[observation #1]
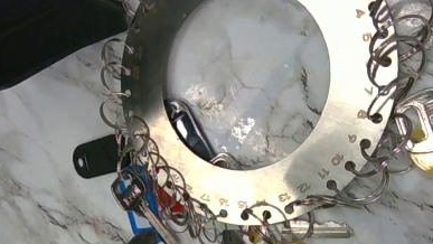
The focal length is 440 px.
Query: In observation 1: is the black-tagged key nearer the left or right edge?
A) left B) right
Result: A)
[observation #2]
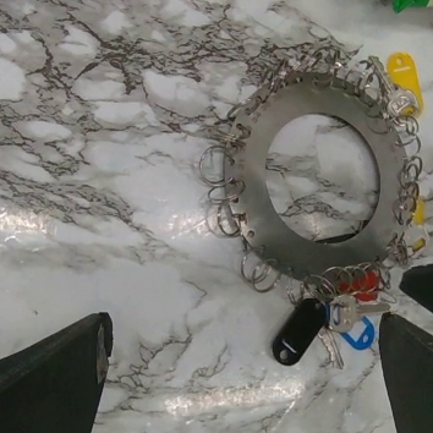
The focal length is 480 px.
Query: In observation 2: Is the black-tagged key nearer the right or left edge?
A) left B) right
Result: B)
